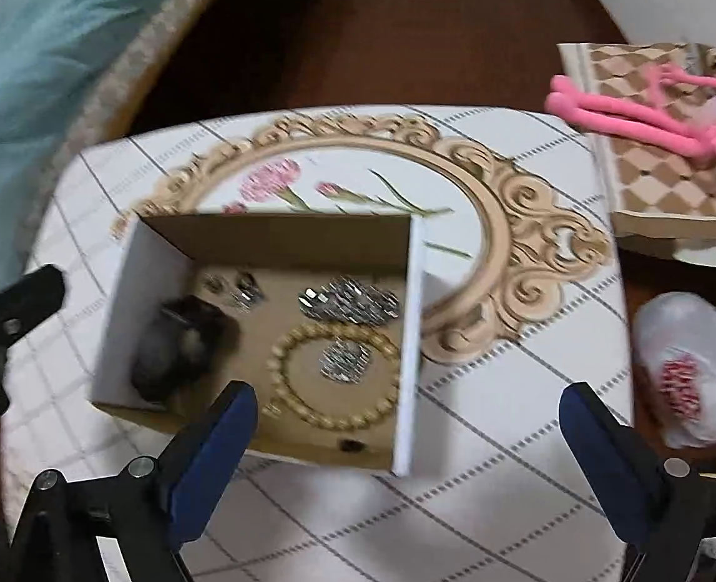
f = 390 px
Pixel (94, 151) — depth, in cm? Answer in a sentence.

The distance between the lens and pixel (94, 151) is 35.7 centimeters.

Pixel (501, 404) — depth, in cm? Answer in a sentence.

The camera is separated from pixel (501, 404) by 21.0 centimeters.

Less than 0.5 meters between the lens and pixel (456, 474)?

yes

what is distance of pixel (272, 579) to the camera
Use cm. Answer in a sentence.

From where the picture was taken, pixel (272, 579) is about 19.5 centimeters away.

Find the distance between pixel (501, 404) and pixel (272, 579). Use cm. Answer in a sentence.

Taking depth into account, pixel (501, 404) and pixel (272, 579) are 18.9 centimeters apart.

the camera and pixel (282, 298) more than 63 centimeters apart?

no

